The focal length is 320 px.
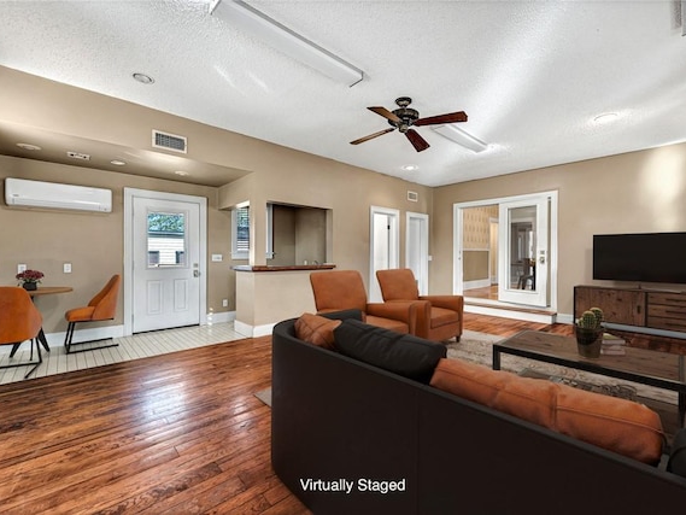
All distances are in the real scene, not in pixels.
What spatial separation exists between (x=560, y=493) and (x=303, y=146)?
15.5 feet

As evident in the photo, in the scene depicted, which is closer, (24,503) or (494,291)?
(24,503)

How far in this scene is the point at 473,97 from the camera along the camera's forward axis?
3147mm

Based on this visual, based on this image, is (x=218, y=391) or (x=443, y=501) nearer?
(x=443, y=501)

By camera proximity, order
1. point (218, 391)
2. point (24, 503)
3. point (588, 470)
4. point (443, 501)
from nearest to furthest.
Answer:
point (588, 470) < point (443, 501) < point (24, 503) < point (218, 391)

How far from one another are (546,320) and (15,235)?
758 centimetres

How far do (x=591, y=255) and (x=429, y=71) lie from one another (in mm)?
4297

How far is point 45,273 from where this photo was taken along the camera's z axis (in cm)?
401

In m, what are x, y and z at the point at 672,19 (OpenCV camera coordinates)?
(2.22, -1.60, 2.06)

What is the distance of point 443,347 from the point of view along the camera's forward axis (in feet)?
3.69

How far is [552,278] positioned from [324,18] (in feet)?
17.7

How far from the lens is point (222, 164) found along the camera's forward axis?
163 inches

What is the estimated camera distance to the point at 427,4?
2.03 metres

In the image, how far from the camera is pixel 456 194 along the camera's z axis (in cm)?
687

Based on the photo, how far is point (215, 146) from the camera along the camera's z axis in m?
4.05

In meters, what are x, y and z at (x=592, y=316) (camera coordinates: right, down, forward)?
(1.90, 0.45, 2.34)

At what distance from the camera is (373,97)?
320 centimetres

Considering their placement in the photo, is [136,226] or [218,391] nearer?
[218,391]

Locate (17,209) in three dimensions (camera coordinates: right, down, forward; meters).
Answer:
(-3.79, -0.56, 3.81)

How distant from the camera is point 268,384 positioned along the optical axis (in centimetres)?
291

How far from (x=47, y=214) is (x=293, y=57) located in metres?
3.73

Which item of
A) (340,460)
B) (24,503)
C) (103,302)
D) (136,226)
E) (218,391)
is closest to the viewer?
(340,460)

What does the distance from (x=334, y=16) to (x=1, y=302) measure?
12.3 ft
